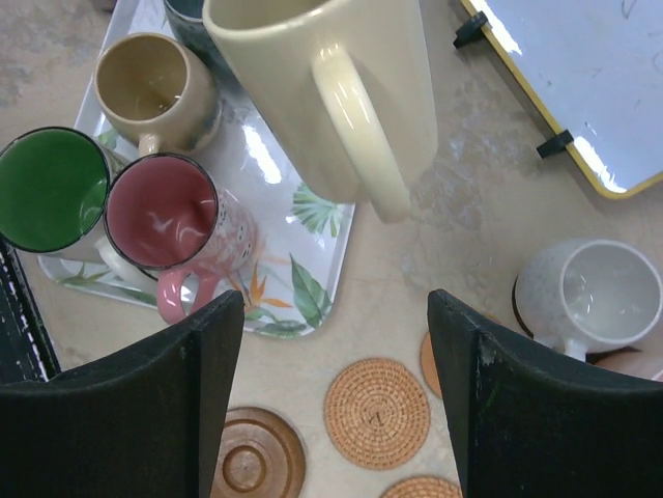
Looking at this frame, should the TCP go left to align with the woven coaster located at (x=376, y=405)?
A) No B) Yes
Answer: A
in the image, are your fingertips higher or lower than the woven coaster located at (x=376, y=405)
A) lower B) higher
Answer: B
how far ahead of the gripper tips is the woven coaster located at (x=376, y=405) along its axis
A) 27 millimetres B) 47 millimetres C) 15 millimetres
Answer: B
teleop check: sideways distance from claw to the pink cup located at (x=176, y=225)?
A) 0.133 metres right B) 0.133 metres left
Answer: B
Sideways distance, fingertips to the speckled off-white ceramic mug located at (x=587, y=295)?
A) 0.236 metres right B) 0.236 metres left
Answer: A
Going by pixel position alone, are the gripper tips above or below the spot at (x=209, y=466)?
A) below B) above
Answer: B
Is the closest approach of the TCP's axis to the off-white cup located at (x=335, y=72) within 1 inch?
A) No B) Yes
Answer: A
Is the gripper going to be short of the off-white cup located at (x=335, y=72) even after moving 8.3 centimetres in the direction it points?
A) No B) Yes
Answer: A
